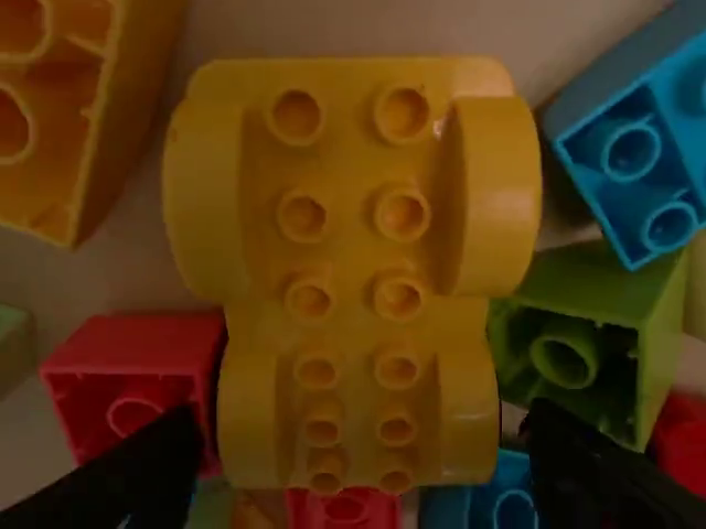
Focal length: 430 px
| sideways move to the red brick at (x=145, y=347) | 4.5 cm left |
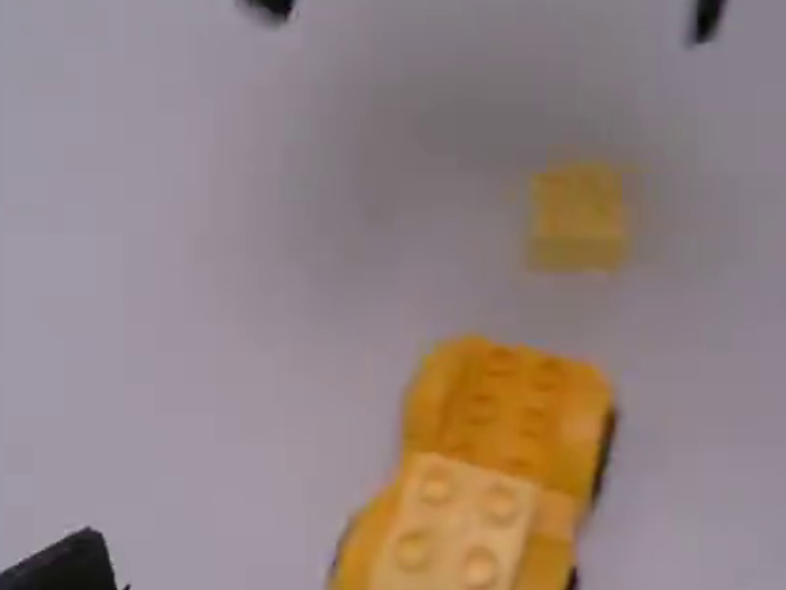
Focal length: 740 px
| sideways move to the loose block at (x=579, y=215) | 3.7 cm right |
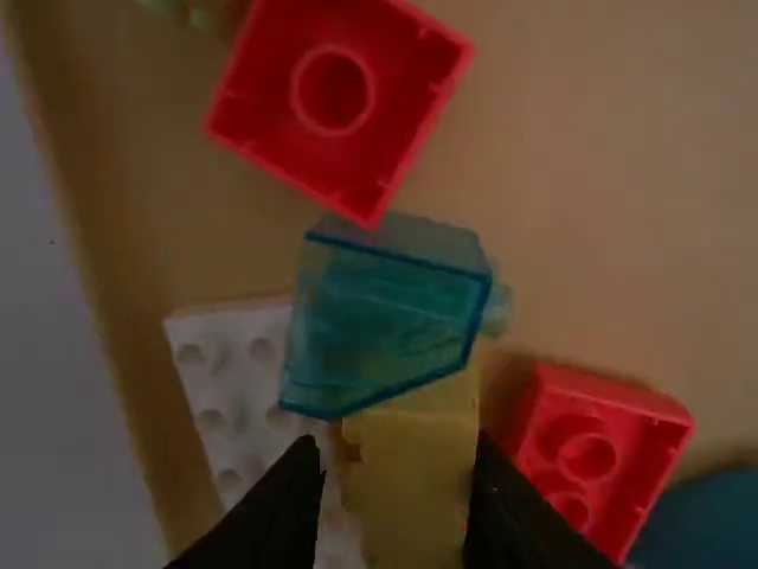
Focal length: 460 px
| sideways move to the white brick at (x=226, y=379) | 4.0 cm left |
